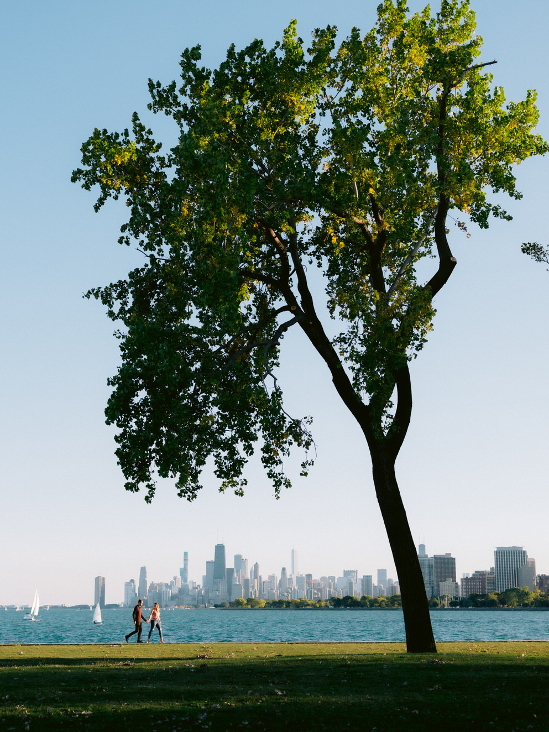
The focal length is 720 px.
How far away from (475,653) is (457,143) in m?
16.8

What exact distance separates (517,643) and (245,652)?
12.0 m

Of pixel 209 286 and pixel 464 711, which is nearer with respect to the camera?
pixel 464 711

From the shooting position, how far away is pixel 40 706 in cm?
1300

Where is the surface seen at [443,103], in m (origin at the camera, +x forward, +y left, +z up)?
(25.09, -5.91, 9.19)

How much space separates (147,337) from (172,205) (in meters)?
4.90

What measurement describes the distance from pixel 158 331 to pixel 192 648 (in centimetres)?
1396

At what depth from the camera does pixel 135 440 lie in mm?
22945

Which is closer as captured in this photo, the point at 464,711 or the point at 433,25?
the point at 464,711

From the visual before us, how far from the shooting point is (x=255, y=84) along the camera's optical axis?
2582 centimetres

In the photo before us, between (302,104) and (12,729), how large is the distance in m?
21.8

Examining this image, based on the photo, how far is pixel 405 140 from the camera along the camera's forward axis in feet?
81.3

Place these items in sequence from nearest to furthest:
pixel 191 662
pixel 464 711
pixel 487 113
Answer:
pixel 464 711 < pixel 191 662 < pixel 487 113

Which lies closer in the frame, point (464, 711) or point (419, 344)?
point (464, 711)

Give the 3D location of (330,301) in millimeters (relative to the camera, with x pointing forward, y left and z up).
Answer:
(29159, -2251, 2640)

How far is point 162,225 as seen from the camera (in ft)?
80.1

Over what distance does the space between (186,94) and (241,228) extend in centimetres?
662

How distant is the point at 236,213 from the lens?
889 inches

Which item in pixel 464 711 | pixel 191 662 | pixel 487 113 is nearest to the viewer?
pixel 464 711

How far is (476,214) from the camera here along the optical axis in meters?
26.6

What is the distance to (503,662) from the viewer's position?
19.9 metres

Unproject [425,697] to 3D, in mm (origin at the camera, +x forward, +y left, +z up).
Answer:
(13848, -2838, -6223)

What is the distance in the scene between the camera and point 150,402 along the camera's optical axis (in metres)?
23.4
